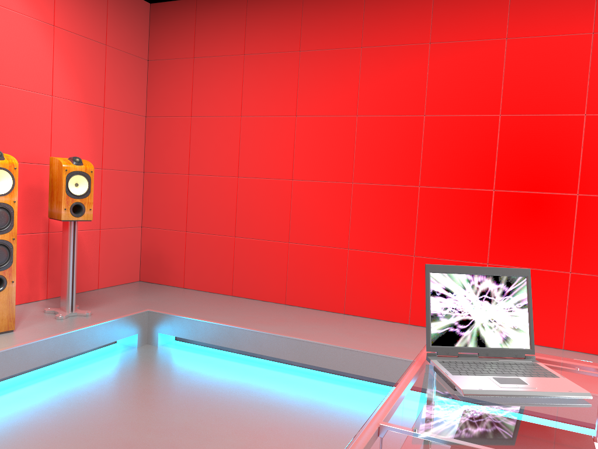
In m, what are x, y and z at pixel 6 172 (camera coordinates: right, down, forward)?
(-1.65, -0.29, 2.93)

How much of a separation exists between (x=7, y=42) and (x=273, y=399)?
2863 mm

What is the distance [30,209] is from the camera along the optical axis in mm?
3680

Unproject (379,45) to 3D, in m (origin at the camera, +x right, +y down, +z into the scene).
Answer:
(0.58, -1.30, 3.77)

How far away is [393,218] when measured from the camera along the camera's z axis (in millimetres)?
3771

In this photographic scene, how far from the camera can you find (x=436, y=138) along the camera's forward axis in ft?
11.9

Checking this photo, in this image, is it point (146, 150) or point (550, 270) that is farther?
point (146, 150)

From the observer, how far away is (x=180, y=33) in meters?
4.49

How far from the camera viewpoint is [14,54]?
3482mm

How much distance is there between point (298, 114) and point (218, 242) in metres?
1.27

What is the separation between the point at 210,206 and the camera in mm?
4425

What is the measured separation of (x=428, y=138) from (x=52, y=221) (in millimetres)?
2819

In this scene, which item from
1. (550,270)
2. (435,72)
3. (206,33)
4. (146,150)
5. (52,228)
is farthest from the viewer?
(146,150)

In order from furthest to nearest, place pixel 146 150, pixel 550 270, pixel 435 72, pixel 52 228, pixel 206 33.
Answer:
pixel 146 150 > pixel 206 33 > pixel 52 228 > pixel 435 72 > pixel 550 270

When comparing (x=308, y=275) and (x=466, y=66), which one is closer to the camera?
(x=466, y=66)

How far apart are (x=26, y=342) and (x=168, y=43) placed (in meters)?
2.82

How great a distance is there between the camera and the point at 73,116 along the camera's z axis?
3957mm

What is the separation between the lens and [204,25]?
4386 mm

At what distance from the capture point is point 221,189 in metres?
4.38

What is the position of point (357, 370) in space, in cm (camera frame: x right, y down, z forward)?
(35, 87, 309)

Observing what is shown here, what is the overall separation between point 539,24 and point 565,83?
42 centimetres

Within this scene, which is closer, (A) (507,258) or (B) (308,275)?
(A) (507,258)

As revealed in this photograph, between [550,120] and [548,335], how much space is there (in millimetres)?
1391
